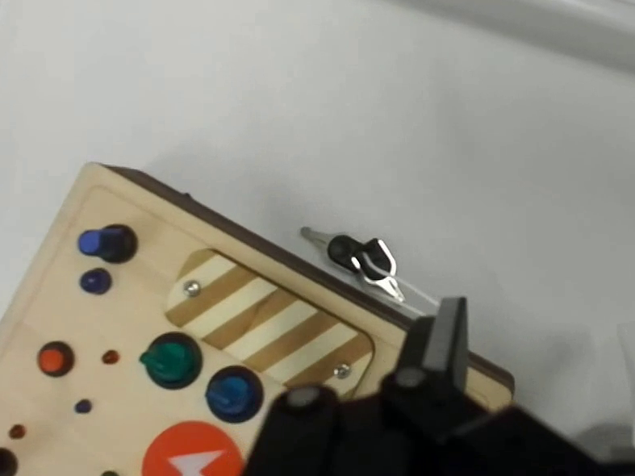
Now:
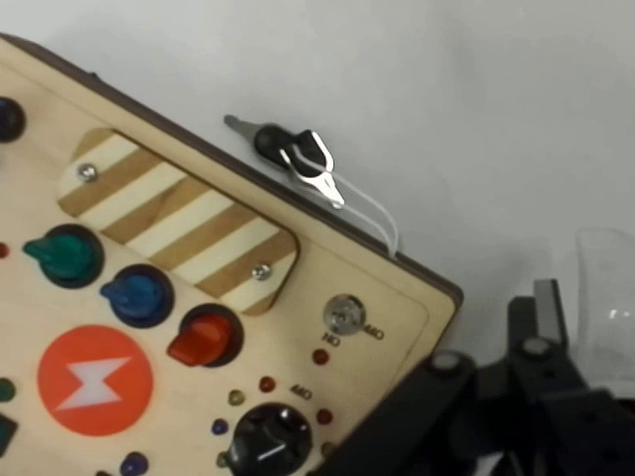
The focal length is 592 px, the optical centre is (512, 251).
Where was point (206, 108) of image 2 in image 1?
[284, 220]
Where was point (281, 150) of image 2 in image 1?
[352, 258]
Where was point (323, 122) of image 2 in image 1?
[386, 229]
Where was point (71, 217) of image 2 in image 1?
[175, 327]
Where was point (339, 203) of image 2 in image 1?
[399, 301]
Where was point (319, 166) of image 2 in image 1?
[385, 271]
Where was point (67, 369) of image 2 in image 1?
[168, 461]
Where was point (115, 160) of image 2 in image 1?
[216, 276]
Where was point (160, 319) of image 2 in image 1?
[250, 414]
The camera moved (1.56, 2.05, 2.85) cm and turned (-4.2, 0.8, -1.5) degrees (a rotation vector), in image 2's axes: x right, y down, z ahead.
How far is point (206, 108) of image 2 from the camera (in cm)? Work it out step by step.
Same point in image 1: (284, 220)
Lens distortion: small
Without the rotation = (284, 220) rotated by (4.2, -0.8, 1.5) degrees = (274, 170)
Parallax in x = 274 - 206 = 68 px
Pixels from centre = 274 - 512 = -238 px
Depth = (focal length * move right - pixels from centre * move ahead) / parallax = (592 * 1.56 - (-238) * 2.85) / 68 = (923.52 - (-678.3)) / 68 = 1601.82 / 68 = 23.6 cm
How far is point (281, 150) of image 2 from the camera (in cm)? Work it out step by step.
Same point in image 1: (352, 258)
Lens distortion: small
Without the rotation = (352, 258) rotated by (4.2, -0.8, 1.5) degrees = (343, 210)
Parallax in x = 343 - 281 = 62 px
Pixels from centre = 343 - 512 = -169 px
Depth = (focal length * move right - pixels from centre * move ahead) / parallax = (592 * 1.56 - (-169) * 2.85) / 62 = (923.52 - (-481.65)) / 62 = 1405.17 / 62 = 22.7 cm
